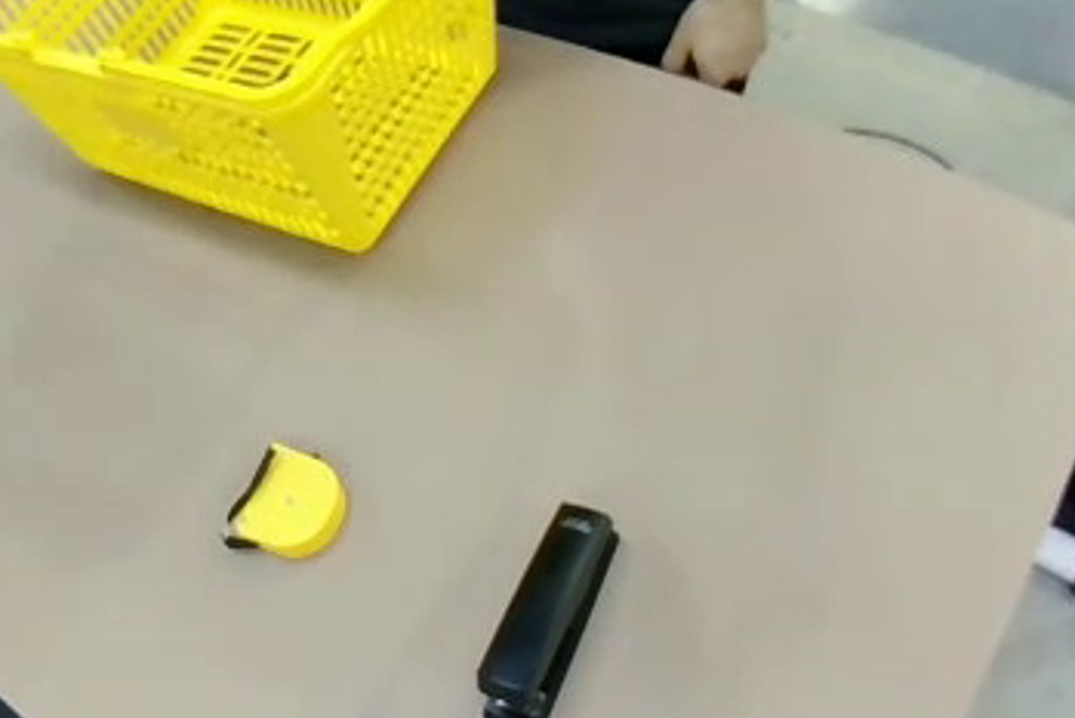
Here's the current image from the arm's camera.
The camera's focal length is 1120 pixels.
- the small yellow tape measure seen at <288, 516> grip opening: 5.8 centimetres
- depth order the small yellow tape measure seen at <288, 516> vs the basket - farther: the basket
